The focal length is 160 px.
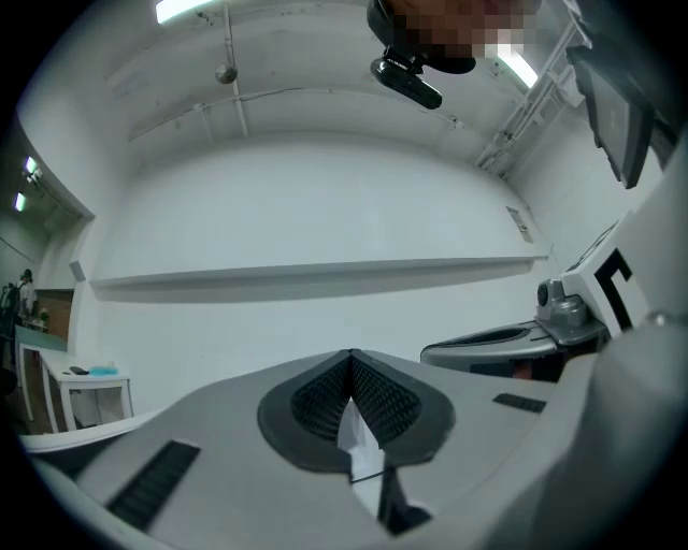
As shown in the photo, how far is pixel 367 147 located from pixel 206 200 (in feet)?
4.742

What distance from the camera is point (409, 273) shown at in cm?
103.9

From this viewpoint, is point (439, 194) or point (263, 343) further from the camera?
point (439, 194)

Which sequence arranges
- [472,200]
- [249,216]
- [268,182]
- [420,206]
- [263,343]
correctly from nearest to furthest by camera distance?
[263,343] < [249,216] < [268,182] < [420,206] < [472,200]

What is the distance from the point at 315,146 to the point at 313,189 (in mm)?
620

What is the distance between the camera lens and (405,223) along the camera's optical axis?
3.308 ft

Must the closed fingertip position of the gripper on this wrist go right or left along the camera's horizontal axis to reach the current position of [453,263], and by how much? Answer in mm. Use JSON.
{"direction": "right", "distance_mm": 770}

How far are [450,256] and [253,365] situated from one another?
1356mm

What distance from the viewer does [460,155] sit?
162.7 cm

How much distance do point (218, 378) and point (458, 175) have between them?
2.684 metres

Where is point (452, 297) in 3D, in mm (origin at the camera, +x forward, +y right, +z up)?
(1023, 744, -159)

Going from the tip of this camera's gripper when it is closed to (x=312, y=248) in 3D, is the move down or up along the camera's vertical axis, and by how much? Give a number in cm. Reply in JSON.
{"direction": "up", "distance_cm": 19.2}

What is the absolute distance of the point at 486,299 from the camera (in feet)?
3.491

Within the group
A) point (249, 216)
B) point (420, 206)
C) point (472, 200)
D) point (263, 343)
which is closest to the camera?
point (263, 343)

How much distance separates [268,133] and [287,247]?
4.751 ft

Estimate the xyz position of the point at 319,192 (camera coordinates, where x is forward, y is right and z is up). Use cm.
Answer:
(100.5, -17.8, 54.6)

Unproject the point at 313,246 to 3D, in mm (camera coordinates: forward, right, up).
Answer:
(850, -178, 151)

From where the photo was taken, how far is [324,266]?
86.6cm

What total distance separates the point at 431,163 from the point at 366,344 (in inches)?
72.67

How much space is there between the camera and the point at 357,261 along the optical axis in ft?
2.810

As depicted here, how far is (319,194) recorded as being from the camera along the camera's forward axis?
99.8 centimetres

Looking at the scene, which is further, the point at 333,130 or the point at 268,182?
the point at 333,130

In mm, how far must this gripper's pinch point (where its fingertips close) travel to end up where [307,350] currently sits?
795

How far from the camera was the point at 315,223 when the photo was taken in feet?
2.977

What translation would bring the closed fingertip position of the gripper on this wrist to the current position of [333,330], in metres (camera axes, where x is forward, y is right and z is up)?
(0.740, -0.078, -0.250)

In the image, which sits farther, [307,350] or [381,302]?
[381,302]

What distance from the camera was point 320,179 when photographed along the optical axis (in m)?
1.056
